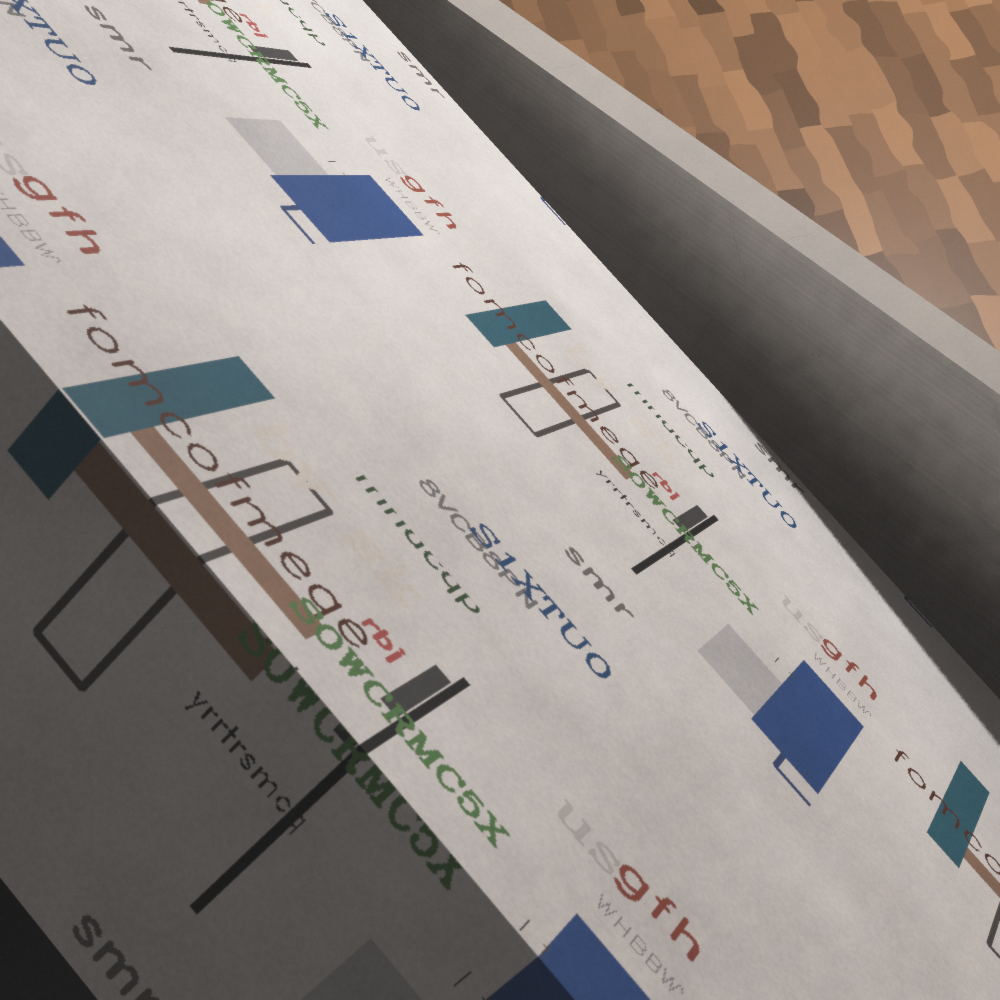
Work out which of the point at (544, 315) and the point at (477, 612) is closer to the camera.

the point at (477, 612)

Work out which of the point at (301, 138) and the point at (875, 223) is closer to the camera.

the point at (301, 138)

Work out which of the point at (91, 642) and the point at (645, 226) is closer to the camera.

the point at (91, 642)

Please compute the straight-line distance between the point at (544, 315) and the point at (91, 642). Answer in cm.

~15.5 centimeters

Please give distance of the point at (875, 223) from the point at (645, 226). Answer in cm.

~15.7 centimeters

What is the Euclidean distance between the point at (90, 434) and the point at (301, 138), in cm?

~12.7 centimeters

